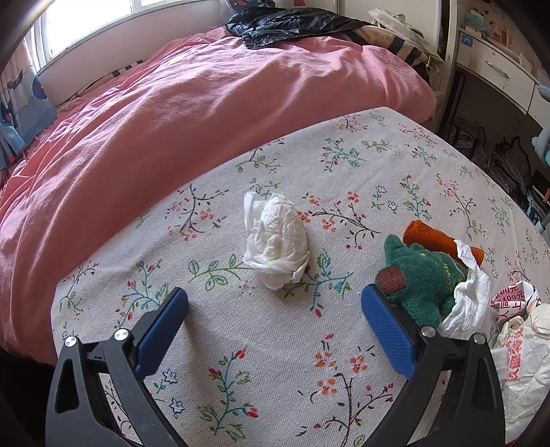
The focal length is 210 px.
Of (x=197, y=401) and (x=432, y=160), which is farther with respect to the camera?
(x=432, y=160)

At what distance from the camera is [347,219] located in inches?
5.53

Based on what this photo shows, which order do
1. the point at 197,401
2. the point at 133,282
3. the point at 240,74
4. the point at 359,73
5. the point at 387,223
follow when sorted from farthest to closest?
the point at 359,73, the point at 240,74, the point at 387,223, the point at 133,282, the point at 197,401

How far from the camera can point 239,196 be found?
0.508 feet

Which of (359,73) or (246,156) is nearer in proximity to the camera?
(246,156)

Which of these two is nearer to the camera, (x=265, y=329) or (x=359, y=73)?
(x=265, y=329)

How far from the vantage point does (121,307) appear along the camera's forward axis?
0.10m

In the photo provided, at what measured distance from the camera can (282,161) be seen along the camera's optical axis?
17.6 cm

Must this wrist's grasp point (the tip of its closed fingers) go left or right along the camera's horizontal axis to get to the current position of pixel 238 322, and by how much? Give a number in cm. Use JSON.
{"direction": "left", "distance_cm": 2.1}

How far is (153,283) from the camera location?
0.12m

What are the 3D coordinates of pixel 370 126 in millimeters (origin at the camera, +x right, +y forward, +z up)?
(115, 214, 126)

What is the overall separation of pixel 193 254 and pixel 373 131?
228mm

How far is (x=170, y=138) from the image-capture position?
0.16 metres

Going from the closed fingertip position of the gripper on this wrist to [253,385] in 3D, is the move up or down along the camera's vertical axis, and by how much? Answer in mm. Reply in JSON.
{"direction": "down", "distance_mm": 40}

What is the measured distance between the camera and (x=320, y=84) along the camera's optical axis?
226 millimetres

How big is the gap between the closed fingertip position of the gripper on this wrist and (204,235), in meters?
0.06

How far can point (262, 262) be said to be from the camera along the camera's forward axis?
0.11 metres

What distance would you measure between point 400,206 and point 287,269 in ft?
0.35

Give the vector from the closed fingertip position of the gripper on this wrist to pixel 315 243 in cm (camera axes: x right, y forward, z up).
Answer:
(2.4, 0.2, 2.9)

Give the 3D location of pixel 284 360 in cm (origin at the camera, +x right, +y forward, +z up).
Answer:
(0.5, 9.2, -6.5)

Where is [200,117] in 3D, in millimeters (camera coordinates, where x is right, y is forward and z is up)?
(-72, 174, 109)

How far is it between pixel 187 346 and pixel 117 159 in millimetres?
162

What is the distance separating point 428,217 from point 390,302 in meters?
0.10

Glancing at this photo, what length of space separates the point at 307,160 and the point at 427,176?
0.12 m

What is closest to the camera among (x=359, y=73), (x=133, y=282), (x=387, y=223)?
(x=133, y=282)

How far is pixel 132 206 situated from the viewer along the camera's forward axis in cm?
14.9

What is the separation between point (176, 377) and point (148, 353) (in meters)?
0.04
